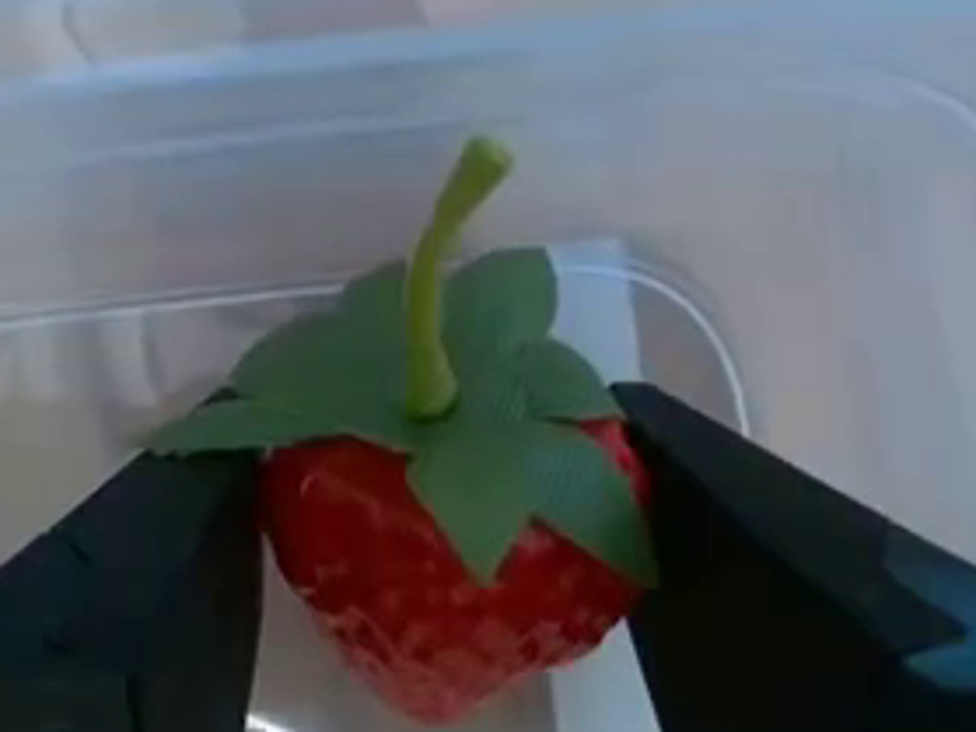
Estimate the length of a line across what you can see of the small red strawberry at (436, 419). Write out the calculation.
True size ≈ 3.4 cm
Edges: (332, 305), (621, 619)
Apparent size = √((621 - 332)² + (619 - 305)²) = 427 px
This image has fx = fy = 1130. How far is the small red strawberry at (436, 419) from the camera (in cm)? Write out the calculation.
Distance = focal length × true size / apparent size = 1130 × 3.4 / 427 = 9.0 cm
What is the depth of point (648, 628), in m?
0.092
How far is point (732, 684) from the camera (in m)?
0.077
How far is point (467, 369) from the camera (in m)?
0.090
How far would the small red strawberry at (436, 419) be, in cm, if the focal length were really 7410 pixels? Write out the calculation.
Distance = focal length × true size / apparent size = 7410 × 3.4 / 427 = 59.0 cm
